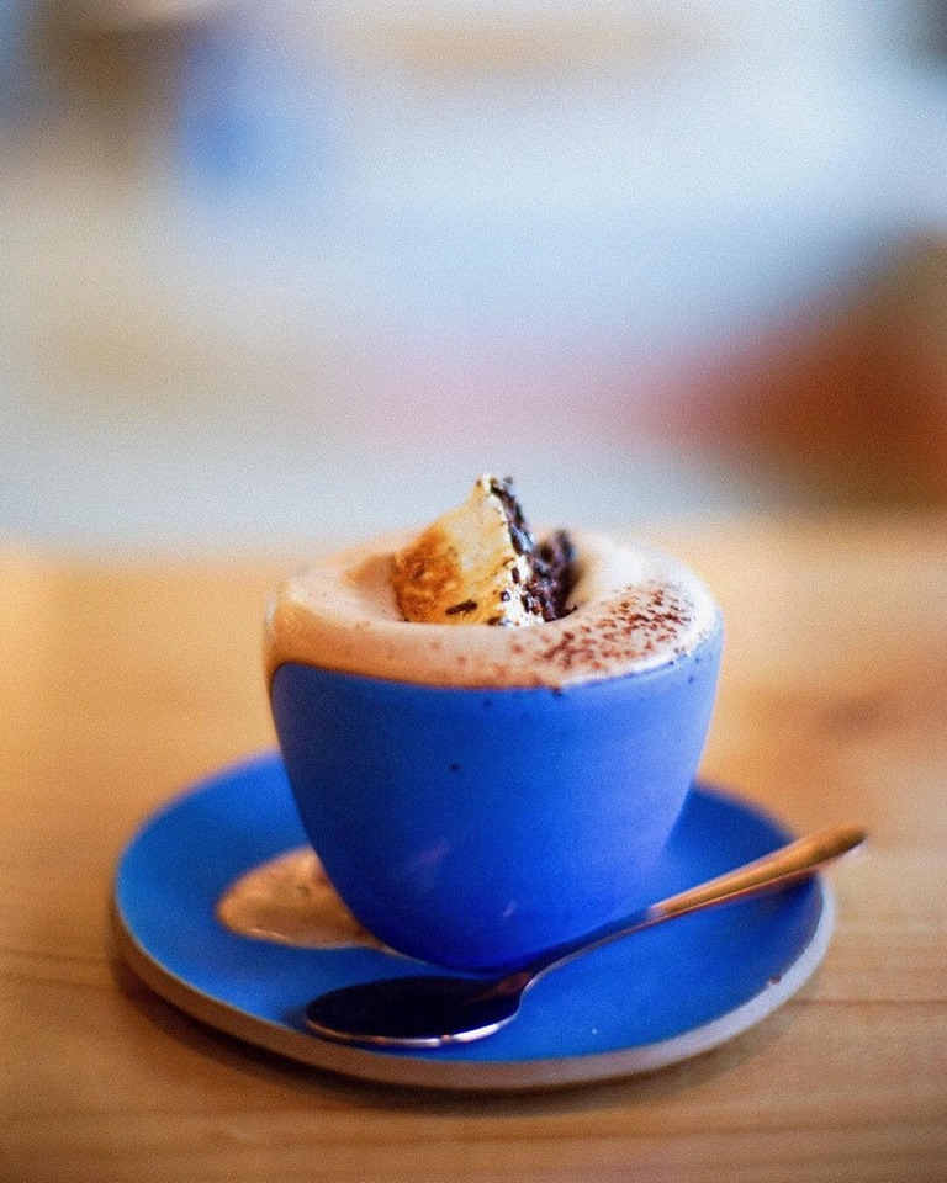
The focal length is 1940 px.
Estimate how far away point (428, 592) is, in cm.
41.0
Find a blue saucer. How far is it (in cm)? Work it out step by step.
Pixel: (557, 1016)
Opposite edges: (118, 922), (804, 976)
Apparent span = sqrt((804 - 118)^2 + (976 - 922)^2) = 688 px
Actual span: about 13.9 cm
Depth = focal length * actual span / apparent span = 1940 * 13.9 / 688 = 39.2 cm
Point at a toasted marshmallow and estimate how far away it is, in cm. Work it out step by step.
Pixel: (470, 565)
Opposite edges: (408, 620), (517, 514)
Apparent span = sqrt((517 - 408)^2 + (620 - 514)^2) = 152 px
Actual span: about 3.2 cm
Depth = focal length * actual span / apparent span = 1940 * 3.2 / 152 = 40.8 cm
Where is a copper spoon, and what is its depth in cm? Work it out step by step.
Pixel: (503, 993)
Opposite edges: (326, 1038), (863, 836)
Apparent span = sqrt((863 - 326)^2 + (1038 - 836)^2) = 574 px
Actual span: about 11.2 cm
Depth = focal length * actual span / apparent span = 1940 * 11.2 / 574 = 37.9 cm
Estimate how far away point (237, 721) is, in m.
0.524
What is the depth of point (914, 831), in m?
0.457
